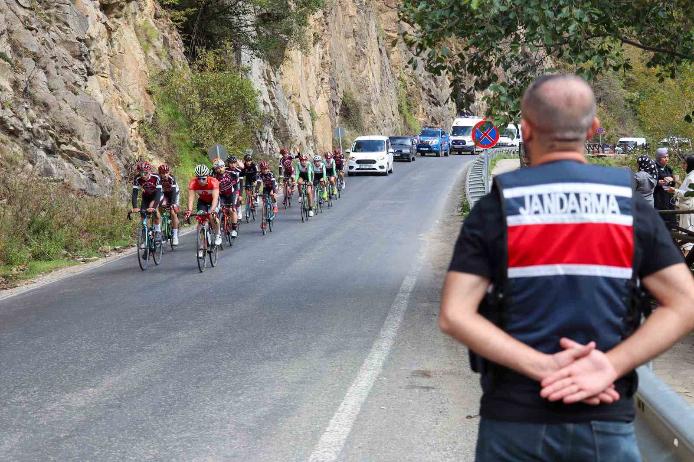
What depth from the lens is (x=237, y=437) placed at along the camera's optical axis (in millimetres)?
5328

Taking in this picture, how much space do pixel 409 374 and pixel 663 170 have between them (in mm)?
8716

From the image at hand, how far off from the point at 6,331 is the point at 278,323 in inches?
124

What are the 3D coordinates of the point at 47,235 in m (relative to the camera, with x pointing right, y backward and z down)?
(-6.35, -16.75, 0.11)

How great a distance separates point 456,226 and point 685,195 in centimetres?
1169

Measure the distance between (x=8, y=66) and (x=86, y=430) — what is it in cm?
1782

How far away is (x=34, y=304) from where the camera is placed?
11086mm

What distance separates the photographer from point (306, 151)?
48.3m

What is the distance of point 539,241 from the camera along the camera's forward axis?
222 cm

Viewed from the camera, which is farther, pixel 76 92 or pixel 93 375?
pixel 76 92

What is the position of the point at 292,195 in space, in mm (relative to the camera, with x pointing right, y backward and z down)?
(-2127, -30859, -1381)

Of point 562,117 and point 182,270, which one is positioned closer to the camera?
point 562,117

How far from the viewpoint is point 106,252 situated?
1745cm

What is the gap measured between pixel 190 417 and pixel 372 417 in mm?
1330

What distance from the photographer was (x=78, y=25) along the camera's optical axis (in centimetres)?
2516

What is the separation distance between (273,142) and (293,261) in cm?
2745

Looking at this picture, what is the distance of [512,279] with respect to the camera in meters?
2.25

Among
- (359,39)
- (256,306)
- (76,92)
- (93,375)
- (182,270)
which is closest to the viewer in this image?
(93,375)

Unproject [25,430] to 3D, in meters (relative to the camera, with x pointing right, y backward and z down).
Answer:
(-2.25, -5.52, 1.40)

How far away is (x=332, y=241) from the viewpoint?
17750 mm

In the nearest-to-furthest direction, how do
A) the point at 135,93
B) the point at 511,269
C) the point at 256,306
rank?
the point at 511,269, the point at 256,306, the point at 135,93

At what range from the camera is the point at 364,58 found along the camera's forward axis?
6644 cm

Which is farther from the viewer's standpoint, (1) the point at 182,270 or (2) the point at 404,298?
(1) the point at 182,270
